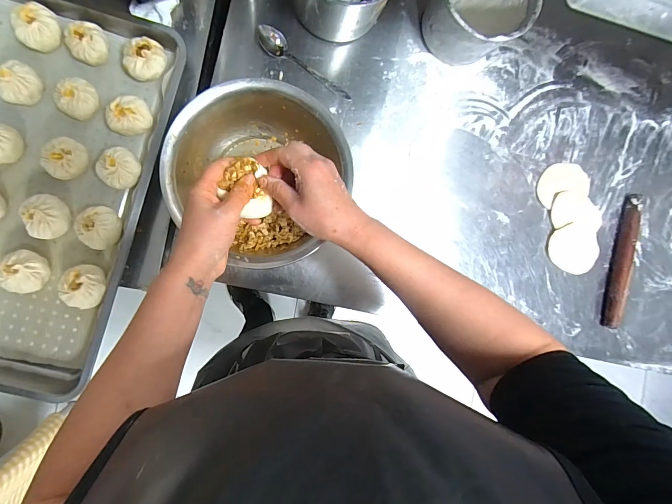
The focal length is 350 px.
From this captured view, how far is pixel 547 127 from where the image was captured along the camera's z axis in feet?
2.240

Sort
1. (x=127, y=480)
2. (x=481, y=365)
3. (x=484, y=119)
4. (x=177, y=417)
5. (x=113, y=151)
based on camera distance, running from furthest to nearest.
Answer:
1. (x=484, y=119)
2. (x=113, y=151)
3. (x=481, y=365)
4. (x=177, y=417)
5. (x=127, y=480)

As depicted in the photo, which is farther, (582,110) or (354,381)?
(582,110)

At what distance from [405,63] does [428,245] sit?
0.333 metres

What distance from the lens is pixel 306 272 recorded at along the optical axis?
1.974ft

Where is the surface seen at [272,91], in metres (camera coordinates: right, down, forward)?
(-0.095, -0.238, 0.500)

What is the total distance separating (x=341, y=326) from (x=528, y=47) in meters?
0.640

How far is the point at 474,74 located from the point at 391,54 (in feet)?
0.534

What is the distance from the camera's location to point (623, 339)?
0.709 m

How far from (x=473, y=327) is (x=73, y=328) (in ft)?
1.899

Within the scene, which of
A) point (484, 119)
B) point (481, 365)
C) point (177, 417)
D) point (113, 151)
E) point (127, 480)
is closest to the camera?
point (127, 480)

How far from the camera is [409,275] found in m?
0.360

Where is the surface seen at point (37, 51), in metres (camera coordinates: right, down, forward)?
(-0.471, -0.315, 0.505)

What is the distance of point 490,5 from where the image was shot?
600 millimetres

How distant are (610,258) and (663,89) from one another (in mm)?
361

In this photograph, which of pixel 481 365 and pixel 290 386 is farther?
pixel 481 365

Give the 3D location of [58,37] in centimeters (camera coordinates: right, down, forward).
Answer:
(-42.9, -33.2, 49.7)

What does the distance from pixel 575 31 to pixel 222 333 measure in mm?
1356

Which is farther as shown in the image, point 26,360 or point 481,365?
point 26,360

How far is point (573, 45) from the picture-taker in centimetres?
69.0

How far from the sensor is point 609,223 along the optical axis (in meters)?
0.709

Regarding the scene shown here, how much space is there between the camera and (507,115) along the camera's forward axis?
669mm

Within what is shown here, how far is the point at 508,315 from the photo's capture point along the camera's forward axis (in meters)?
0.357
